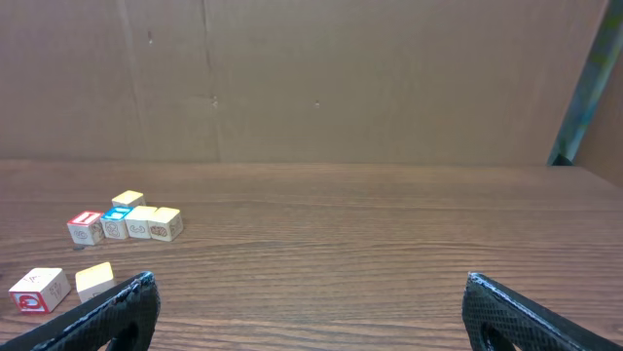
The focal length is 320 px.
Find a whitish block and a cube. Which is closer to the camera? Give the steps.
Whitish block: at (40, 291), depth ≈ 29.4 cm
Cube: at (85, 225), depth ≈ 38.8 cm
Depths: 29.4 < 38.8
Closer: whitish block
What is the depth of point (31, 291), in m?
0.29
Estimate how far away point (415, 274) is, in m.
0.36
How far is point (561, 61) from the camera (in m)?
0.56
